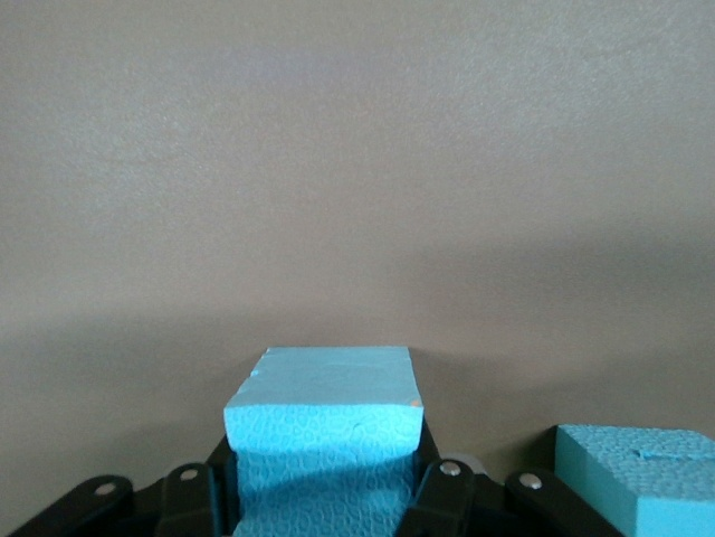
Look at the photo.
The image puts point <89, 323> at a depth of 7 in.
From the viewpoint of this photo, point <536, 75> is 7 in away.
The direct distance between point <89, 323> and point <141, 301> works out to 1 in.
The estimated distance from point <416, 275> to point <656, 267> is 4 in.
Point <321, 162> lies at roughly 7 in from the camera.
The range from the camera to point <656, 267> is 7 in.
